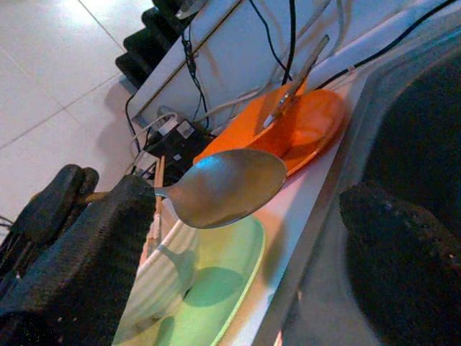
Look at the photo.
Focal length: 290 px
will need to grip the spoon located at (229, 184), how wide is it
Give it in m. 0.06
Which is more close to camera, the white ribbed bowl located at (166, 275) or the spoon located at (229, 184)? spoon
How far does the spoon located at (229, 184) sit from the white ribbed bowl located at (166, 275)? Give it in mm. 110
